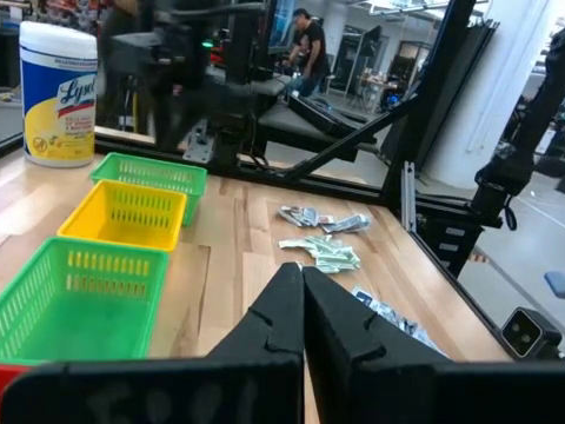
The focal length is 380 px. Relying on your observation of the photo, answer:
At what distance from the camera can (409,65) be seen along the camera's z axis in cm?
427.8

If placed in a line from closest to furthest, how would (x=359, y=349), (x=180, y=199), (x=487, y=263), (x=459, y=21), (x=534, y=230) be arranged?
(x=359, y=349) → (x=180, y=199) → (x=459, y=21) → (x=487, y=263) → (x=534, y=230)

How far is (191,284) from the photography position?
48.0 cm

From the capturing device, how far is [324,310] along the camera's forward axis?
79 millimetres

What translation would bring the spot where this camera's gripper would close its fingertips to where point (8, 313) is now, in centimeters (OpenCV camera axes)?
(-23.8, 6.6, 20.0)

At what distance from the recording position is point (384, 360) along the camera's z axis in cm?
5.8

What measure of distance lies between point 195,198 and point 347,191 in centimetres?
40.0

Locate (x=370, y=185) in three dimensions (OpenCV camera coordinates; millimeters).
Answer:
(210, -64, 928)

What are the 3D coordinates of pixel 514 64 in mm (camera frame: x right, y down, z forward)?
(2140, -1362, 3559)

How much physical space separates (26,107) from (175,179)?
0.275m

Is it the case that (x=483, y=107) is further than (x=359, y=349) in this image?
Yes

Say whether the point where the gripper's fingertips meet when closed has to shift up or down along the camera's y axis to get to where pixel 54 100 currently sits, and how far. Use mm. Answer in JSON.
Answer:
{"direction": "up", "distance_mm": 205}

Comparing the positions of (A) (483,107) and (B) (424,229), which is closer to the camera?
(B) (424,229)

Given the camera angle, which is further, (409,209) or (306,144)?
(306,144)

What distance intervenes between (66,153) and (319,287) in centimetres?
70.9

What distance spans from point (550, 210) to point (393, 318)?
4257mm

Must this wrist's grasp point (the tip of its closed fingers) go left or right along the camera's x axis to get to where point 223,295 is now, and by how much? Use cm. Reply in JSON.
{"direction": "left", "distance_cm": 8.2}

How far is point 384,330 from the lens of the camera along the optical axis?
0.069m

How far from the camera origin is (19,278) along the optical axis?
0.322 m

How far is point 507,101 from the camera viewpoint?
143.13 inches

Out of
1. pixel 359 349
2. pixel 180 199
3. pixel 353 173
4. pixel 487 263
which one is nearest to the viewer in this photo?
pixel 359 349

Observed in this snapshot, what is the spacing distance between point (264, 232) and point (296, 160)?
1.415 feet

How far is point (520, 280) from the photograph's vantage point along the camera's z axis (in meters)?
2.634

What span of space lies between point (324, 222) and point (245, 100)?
0.887ft

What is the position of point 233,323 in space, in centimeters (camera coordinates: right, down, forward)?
(-5.7, 12.8, 43.4)

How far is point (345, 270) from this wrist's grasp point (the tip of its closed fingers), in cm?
50.1

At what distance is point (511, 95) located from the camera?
3.621 metres
